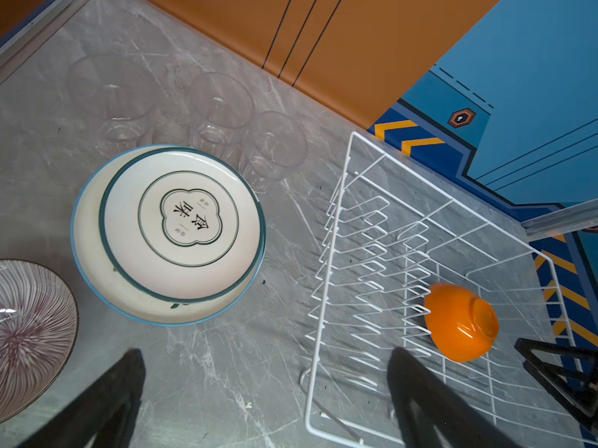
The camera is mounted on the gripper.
What distance separates the point at x=284, y=300 from the camera? Answer in a sentence.
Seen from the camera, the point at x=284, y=300 lies at a depth of 35.3 cm.

How far off is the point at x=205, y=110 from whoever took this picture? Answer in a sentence.
From where the picture was taken, the point at x=205, y=110 is about 39.0 cm away.

Is the point at x=177, y=261 more in the foreground than the point at x=558, y=232? Return a boolean.
True

Say the depth of the point at x=512, y=342. Answer in a sentence.
The camera sees the point at x=512, y=342 at a depth of 57.8 cm.

At what distance from the camera does the point at x=467, y=195 appear? Answer in a sentence.
Relative to the camera, the point at x=467, y=195 sits at a depth of 70.6 cm.

